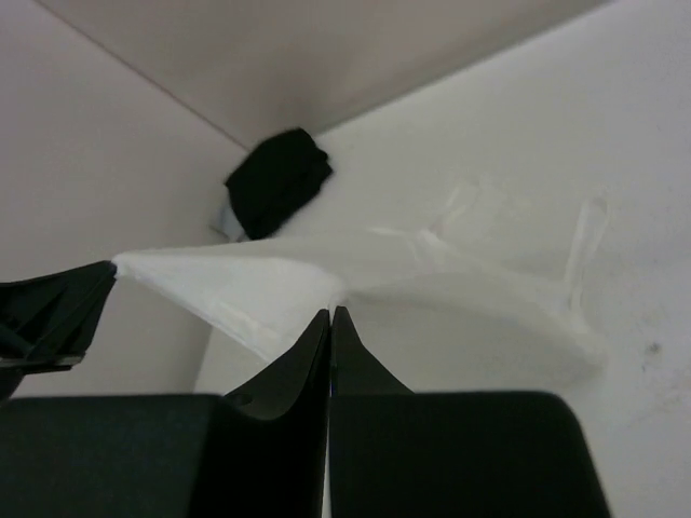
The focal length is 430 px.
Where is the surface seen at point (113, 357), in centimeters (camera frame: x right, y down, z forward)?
(-42.7, 17.4, 77.1)

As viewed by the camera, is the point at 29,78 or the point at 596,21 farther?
the point at 29,78

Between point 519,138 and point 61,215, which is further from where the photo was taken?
point 61,215

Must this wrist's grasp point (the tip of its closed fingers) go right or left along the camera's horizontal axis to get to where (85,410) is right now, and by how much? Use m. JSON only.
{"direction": "left", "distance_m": 0.016}

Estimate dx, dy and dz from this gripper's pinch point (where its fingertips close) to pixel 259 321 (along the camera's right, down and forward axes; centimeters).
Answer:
(-5.2, 1.9, 12.8)

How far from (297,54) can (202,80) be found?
0.735 ft

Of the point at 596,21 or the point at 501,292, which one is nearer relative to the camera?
the point at 501,292

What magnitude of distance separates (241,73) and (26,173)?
0.403m

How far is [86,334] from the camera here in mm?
344

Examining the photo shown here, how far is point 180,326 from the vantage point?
2.858ft

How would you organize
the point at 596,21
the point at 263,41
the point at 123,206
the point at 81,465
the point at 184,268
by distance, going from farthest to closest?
the point at 123,206
the point at 263,41
the point at 596,21
the point at 184,268
the point at 81,465

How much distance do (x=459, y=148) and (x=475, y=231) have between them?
0.444 feet

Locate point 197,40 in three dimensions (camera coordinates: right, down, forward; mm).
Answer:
(-260, -385, 727)

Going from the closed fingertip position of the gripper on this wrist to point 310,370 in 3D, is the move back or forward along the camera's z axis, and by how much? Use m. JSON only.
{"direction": "back", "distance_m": 0.056}

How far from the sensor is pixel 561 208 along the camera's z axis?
44.1 cm

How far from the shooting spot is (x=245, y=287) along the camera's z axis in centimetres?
28.6

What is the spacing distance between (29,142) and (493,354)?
0.795m

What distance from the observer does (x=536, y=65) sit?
538 mm

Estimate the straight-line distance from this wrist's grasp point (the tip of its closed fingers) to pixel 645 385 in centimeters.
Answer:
32.0

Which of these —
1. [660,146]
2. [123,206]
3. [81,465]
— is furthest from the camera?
[123,206]

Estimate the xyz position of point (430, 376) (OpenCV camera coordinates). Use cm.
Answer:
(9.8, 13.4, 50.4)

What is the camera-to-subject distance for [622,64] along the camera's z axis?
1.498ft

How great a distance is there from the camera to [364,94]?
777 mm

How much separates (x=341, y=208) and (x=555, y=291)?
36.9cm

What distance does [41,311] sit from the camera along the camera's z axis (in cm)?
32.5

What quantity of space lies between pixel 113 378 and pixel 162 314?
0.472 feet

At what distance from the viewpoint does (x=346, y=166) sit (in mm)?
734
